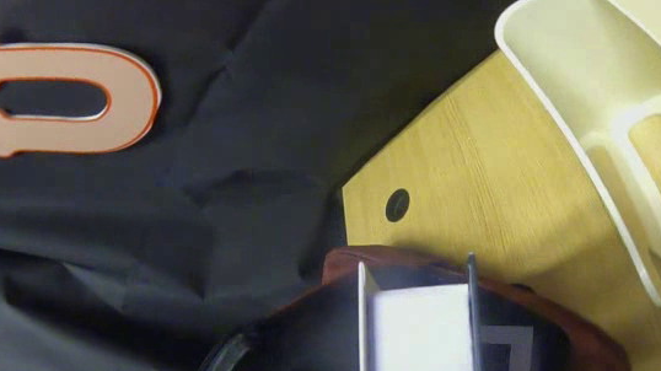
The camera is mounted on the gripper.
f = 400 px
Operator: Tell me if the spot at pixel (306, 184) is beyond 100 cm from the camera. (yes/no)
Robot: no
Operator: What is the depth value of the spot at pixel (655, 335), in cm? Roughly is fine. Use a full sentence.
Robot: The distance from the camera to the spot at pixel (655, 335) is 21 cm.
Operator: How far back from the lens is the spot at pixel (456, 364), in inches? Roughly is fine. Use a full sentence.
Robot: Relative to the camera, the spot at pixel (456, 364) sits at a depth of 4 in.
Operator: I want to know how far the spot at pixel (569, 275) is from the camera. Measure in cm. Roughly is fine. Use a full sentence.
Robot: The distance from the camera to the spot at pixel (569, 275) is 30 cm.
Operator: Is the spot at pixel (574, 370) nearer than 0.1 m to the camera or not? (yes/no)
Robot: no
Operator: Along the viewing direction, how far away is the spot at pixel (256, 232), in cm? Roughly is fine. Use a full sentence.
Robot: The spot at pixel (256, 232) is at a depth of 64 cm.
